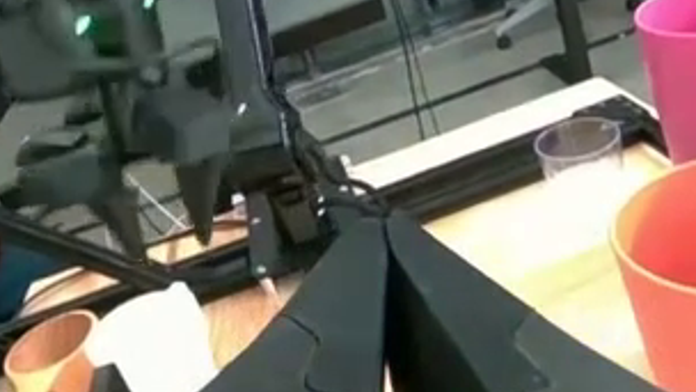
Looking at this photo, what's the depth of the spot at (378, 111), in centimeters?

around 340.2 cm

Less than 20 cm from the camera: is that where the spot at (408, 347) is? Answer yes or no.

yes

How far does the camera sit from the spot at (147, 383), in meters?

around 0.601 m

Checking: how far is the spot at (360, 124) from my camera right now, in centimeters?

around 333.7 cm

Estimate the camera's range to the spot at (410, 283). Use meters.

around 0.086 m

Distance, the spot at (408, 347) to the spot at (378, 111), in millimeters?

around 3341 mm

